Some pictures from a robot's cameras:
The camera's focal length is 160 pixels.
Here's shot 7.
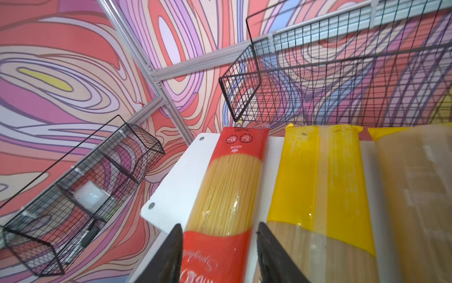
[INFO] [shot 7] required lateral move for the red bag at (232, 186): Right
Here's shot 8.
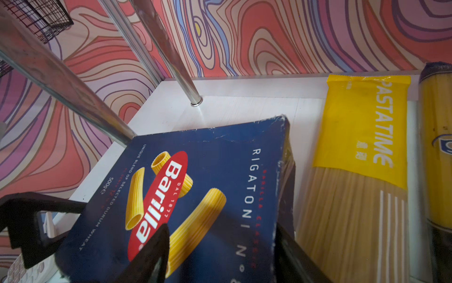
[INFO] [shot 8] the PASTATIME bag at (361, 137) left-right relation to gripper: Right
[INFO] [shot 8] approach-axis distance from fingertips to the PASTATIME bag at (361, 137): 10cm
